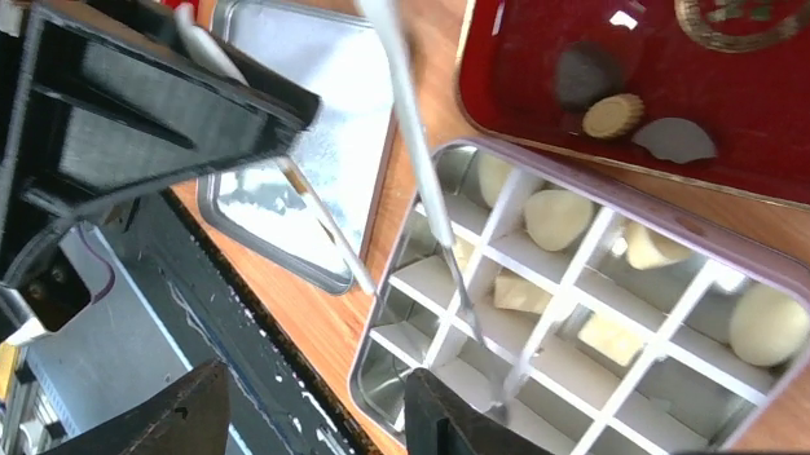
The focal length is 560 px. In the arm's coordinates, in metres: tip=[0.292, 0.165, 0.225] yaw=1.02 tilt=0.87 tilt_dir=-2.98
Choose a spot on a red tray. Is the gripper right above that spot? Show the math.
Red tray: pixel (789, 102)
Where the gripper would land: (533, 275)
Offset right in the image ≈ 0.088 m
Offset up in the image ≈ 0.077 m
Image right, in the arm's axes = (cos(yaw), sin(yaw)) = (cos(1.02), sin(1.02)) = (0.523, 0.852)
Image up, in the arm's axes = (-sin(yaw), cos(yaw)) = (-0.852, 0.523)
Move = offset right × image right + offset up × image up = 0.088 × (0.523, 0.852) + 0.077 × (-0.852, 0.523) = (-0.020, 0.115) m
Goal = tip + move = (0.292, 0.165) + (-0.020, 0.115) = (0.272, 0.280) m
Length of the move = √((-0.020)² + 0.115²) = 0.117 m
Lined up (within 0.02 m)? 0.117 ≥ 0.02, so no
